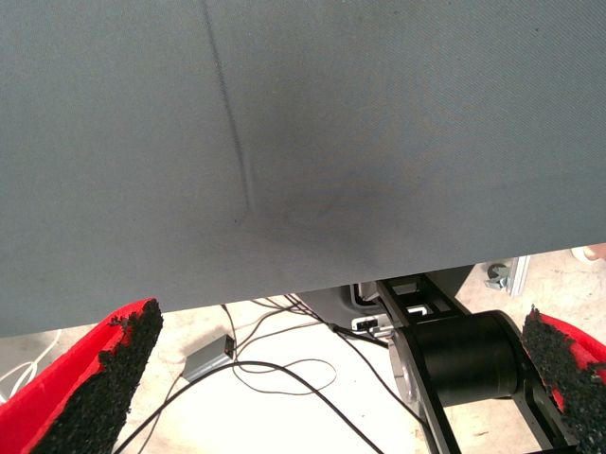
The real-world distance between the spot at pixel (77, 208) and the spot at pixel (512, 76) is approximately 26.3 centimetres.
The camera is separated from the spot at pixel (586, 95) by 21.6 centimetres.
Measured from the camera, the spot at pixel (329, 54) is 19.2 centimetres away.
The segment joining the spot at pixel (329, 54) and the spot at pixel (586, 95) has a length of 15.5 centimetres.
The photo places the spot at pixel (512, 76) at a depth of 20.6 centimetres.
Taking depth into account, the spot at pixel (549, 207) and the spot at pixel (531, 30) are 11.5 centimetres apart.
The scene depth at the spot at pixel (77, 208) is 21.7 centimetres.
